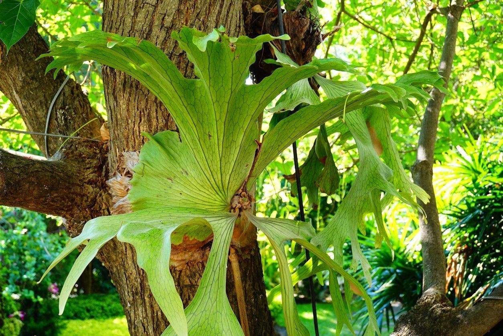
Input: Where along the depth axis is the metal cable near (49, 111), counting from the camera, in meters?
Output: 1.747 meters.
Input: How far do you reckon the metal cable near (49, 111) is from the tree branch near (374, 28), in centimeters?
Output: 140.4 centimeters.
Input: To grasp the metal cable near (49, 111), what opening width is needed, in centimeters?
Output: 0.6 centimeters.
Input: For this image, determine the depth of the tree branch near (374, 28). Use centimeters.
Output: 263.8 centimeters.
